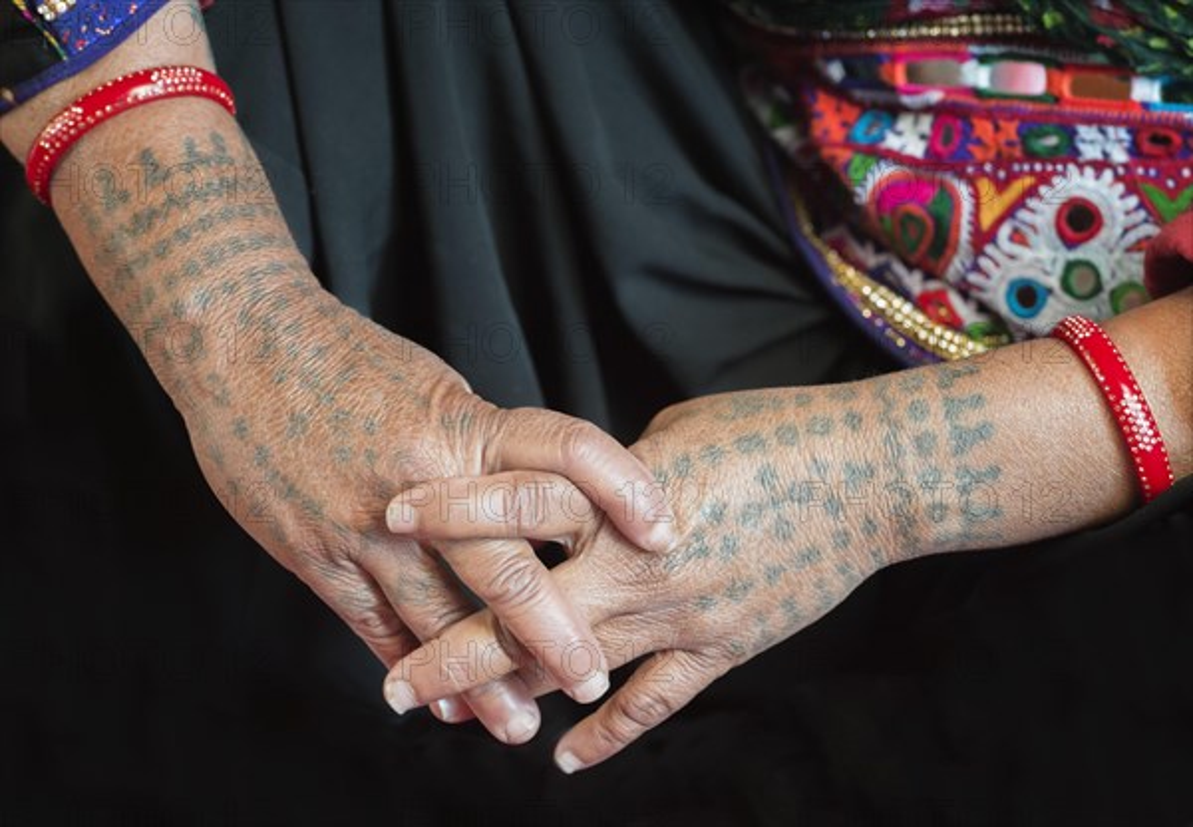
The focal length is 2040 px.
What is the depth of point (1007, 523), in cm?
64.6
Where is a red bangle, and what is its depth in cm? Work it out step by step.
Position in the image: (112, 108)
Endpoints: (26, 160), (205, 70)
Span in the image = √((205 - 26)² + (160 - 70)²) = 200 px
Physical span ≈ 6.6 cm
Distance = focal length × physical span / span in the image = 2040 × 6.6 / 200 = 67.3 cm
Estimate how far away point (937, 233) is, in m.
0.74
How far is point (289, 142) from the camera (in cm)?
74.1
